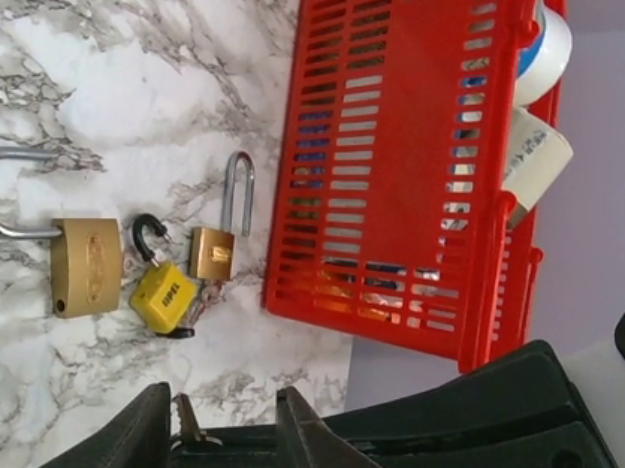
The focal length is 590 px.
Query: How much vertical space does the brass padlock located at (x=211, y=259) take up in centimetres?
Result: 1.6 centimetres
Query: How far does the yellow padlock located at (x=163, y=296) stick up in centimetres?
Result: 3.0 centimetres
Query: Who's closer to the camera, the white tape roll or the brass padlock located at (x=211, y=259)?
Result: the brass padlock
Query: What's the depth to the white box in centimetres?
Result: 65.7 centimetres
